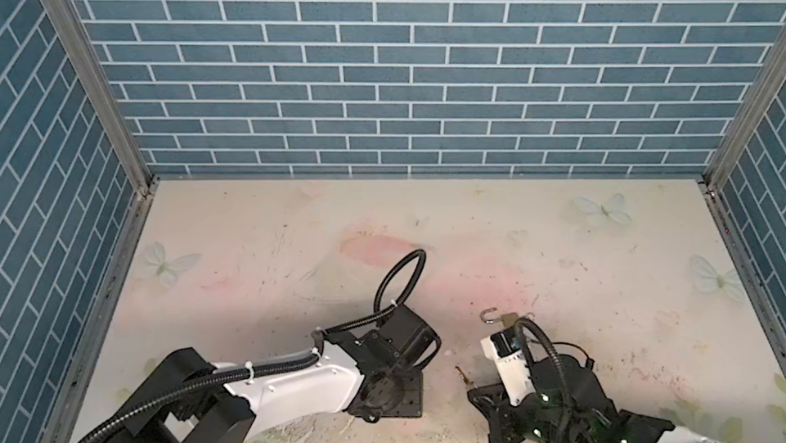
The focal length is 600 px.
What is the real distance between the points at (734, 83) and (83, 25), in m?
1.15
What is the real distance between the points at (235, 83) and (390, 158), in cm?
33.3
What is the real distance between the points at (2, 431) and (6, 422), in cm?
1.3
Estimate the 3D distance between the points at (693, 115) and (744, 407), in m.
0.55
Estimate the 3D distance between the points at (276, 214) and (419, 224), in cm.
28.4
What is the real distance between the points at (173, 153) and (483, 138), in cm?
63.1
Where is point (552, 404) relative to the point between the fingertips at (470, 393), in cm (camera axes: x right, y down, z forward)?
7.0, -3.7, -18.6
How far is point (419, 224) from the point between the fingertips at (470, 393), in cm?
40.5
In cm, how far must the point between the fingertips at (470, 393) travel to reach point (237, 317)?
42.9
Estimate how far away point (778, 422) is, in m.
0.92
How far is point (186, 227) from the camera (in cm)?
115.3
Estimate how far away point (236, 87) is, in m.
1.10
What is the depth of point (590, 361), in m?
0.72
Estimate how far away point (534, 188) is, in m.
1.23
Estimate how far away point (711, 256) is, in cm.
112.9
